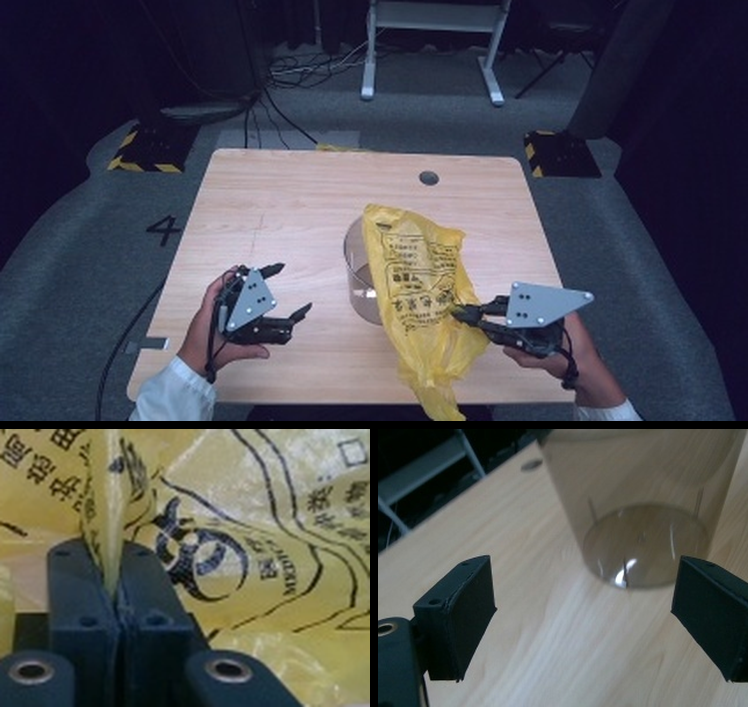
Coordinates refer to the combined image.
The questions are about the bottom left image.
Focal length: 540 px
Q1. Could you estimate how far point (301, 546) is from the camera, in cm? No need to be exact. Spell it out.
A1. fifteen centimetres

Q2. Report the depth value at point (256, 480). Report lengths in cm. No need to be exact. Spell it out.
A2. fifteen centimetres

Q3. Please tell me the depth of point (11, 499) as seen from the camera. Report lengths in cm. No need to be exact. Spell it out.
A3. thirteen centimetres

Q4. What's the distance from my viewpoint to point (234, 683), in cm? No need to be exact. Spell it out.
A4. seven centimetres

